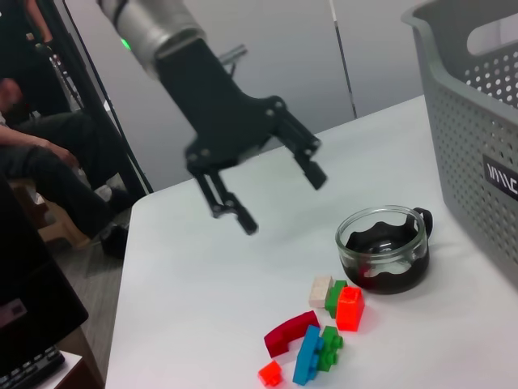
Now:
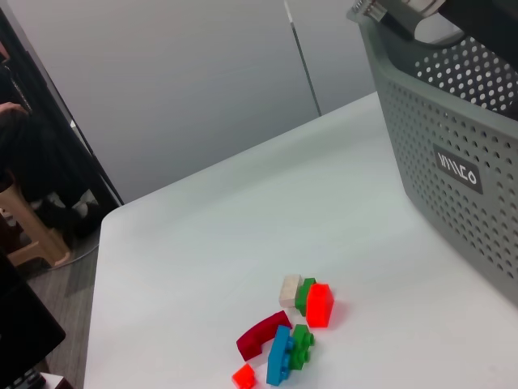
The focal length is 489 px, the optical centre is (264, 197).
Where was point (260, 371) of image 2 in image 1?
[286, 369]
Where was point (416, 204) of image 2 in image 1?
[455, 214]
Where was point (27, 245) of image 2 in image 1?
[51, 224]
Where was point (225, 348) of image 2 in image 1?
[252, 344]
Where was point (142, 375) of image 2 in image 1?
[167, 362]
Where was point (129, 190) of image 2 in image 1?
[157, 178]
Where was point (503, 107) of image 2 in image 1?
out of view
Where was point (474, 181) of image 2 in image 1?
out of view
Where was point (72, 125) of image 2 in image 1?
[106, 107]
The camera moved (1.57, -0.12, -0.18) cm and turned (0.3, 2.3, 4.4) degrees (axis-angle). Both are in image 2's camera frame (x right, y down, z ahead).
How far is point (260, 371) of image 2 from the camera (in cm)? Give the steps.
Match in image 1: (286, 369)
Lens distortion: small
With the camera's turn undone = (286, 369) rotated by (-0.3, -2.3, -4.4) degrees = (280, 370)
Shift in x = 280 - 260 = 20 px
Pixels from centre = 280 - 264 = 16 px
Depth = (focal length * move right - pixels from centre * move ahead) / shift = (489 * 1.57 - 16 * (-0.18)) / 20 = (767.73 - (-2.88)) / 20 = 770.61 / 20 = 38.5 cm
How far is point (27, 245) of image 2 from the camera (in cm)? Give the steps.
Match in image 1: (51, 224)
Lens distortion: small
With the camera's turn undone = (51, 224) rotated by (-0.3, -2.3, -4.4) degrees = (30, 244)
Shift in x = 30 - 27 = 3 px, too small to triangulate
Depth ≈ 234.4 cm
